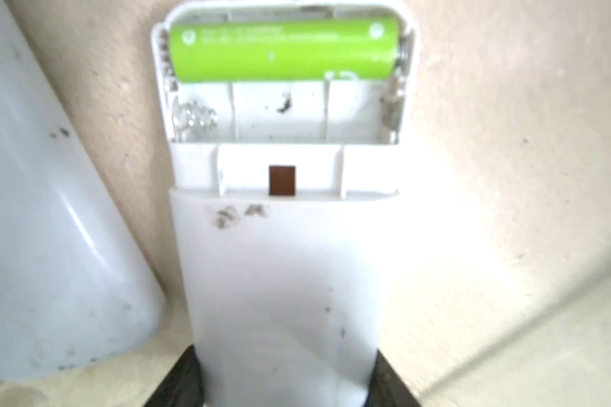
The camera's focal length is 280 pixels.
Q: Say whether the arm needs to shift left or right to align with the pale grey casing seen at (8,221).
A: left
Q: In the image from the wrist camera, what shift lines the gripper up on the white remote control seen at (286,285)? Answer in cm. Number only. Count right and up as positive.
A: (0.2, 4.2)
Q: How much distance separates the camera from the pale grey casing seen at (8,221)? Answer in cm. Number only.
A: 6.1
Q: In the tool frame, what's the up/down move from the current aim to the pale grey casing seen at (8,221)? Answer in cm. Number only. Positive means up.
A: 5.7
